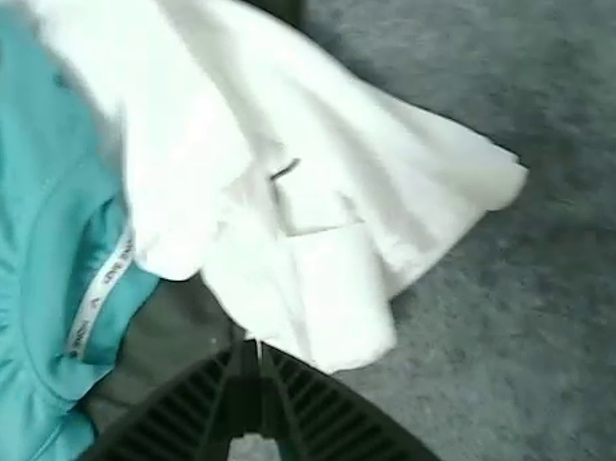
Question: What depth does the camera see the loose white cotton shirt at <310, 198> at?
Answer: The camera is 26.2cm from the loose white cotton shirt at <310, 198>.

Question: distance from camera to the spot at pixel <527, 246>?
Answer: Somewhere near 26.8cm.

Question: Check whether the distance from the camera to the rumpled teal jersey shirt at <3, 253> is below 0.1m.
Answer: no

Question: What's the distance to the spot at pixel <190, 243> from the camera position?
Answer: Around 24.5cm.

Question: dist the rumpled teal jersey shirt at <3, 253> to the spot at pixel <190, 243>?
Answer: Looks like 7.8cm.

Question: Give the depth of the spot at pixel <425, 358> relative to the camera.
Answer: Roughly 27.0cm.

